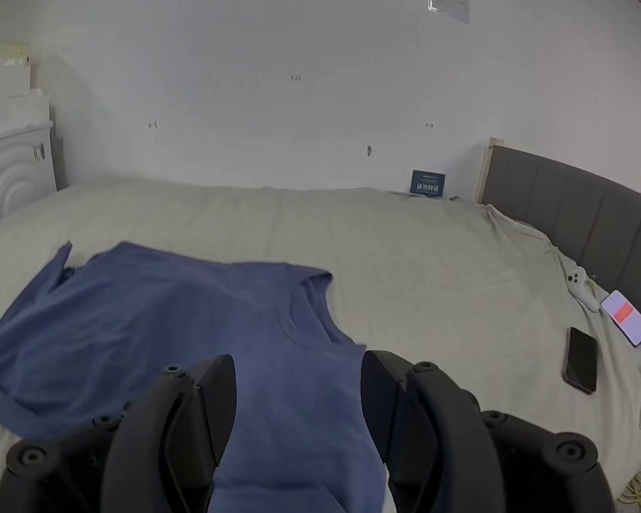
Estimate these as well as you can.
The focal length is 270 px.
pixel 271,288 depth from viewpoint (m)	0.425
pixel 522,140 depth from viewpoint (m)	1.087
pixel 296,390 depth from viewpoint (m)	0.279
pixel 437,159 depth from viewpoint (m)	1.123
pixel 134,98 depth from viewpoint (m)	0.864
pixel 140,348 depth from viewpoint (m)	0.282
